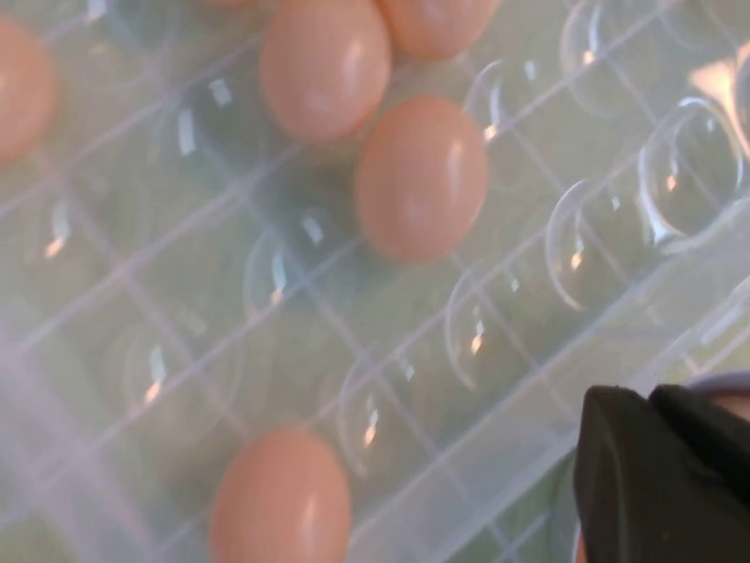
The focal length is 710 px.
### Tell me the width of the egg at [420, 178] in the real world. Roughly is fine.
0.04 meters

